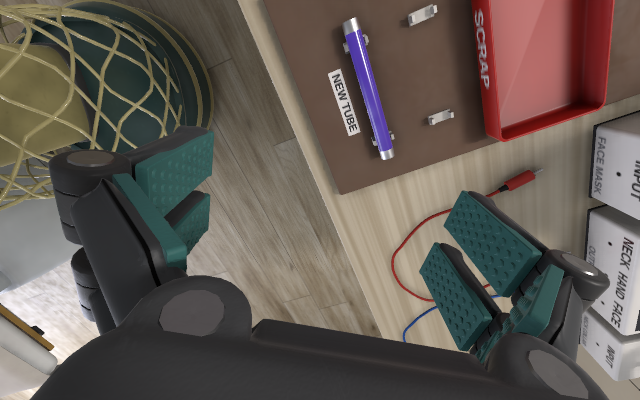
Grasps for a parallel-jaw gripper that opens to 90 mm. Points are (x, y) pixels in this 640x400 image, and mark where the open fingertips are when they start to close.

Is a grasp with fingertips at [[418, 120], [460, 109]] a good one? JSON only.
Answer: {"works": true}

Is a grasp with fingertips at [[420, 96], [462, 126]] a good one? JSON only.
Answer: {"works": true}

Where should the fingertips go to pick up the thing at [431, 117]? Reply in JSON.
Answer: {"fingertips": [[413, 126], [465, 106]]}

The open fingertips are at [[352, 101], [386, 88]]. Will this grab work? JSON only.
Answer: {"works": true}

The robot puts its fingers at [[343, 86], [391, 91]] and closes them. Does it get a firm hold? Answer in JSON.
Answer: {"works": true}

